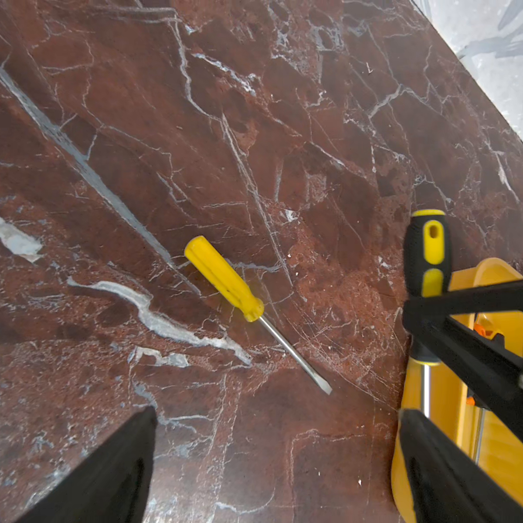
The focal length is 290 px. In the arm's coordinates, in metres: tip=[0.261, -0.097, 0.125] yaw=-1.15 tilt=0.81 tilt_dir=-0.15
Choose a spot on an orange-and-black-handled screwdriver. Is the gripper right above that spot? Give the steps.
Orange-and-black-handled screwdriver: at (427, 253)
Going straight down, the gripper lands at: (189, 371)
Gap right in the picture ≈ 0.101 m
Gap up in the picture ≈ 0.065 m
Picture right, in the arm's axes = (cos(yaw), sin(yaw)) = (cos(-1.15), sin(-1.15)) = (0.408, -0.913)
Picture up, in the arm's axes = (-sin(yaw), cos(yaw)) = (0.913, 0.408)
Move = gap right * picture right + gap up * picture up = 0.101 * (0.408, -0.913) + 0.065 * (0.913, 0.408) = (0.101, -0.066) m
Target = tip + move = (0.261, -0.097) + (0.101, -0.066) = (0.362, -0.163) m
Distance to move = sqrt(0.101^2 + (-0.066)^2) = 0.121 m
Lined up (within 0.02 m)? 0.121 >= 0.02, so no
